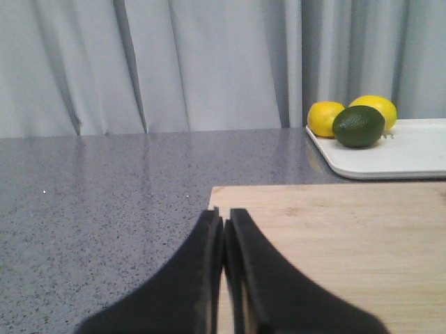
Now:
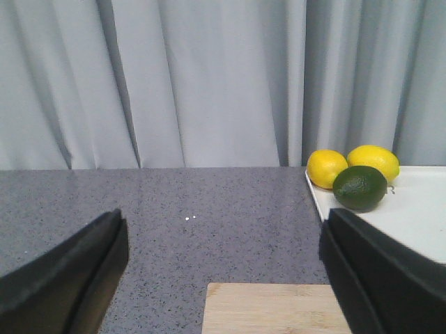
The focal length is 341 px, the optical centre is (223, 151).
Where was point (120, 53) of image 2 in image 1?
[127, 15]
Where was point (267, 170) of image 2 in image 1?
[269, 130]
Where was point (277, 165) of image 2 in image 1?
[278, 126]
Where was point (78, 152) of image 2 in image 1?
[86, 117]
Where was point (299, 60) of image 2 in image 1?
[295, 18]
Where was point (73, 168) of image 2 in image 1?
[81, 134]
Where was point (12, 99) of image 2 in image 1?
[26, 65]
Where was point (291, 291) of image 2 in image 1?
[292, 188]
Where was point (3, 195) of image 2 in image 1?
[15, 152]
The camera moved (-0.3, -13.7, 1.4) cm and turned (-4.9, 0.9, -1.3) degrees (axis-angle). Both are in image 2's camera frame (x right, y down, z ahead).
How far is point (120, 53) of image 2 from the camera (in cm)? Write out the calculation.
Match in image 1: (127, 15)
Lens distortion: small
Without the rotation = (127, 15) rotated by (4.9, -0.9, 1.3) degrees = (121, -23)
Shift in y = -23 − 53 = -76 px
Pixels from centre = -23 − 151 = -174 px
Depth = (focal length × move down − pixels from centre × move ahead) / shift = (341 × (-13.7) − (-174) × 1.4) / (-76) = (-4671.7 − (-243.6)) / (-76) = -4428.1 / (-76) = 58.3 cm
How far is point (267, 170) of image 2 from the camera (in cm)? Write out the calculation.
Match in image 1: (269, 130)
Lens distortion: small
Without the rotation = (269, 130) rotated by (4.9, -0.9, 1.3) degrees = (265, 102)
Shift in y = 102 − 170 = -68 px
Pixels from centre = 102 − 151 = -49 px
Depth = (focal length × move down − pixels from centre × move ahead) / shift = (341 × (-13.7) − (-49) × 1.4) / (-68) = (-4671.7 − (-68.6)) / (-68) = -4603.1 / (-68) = 67.7 cm
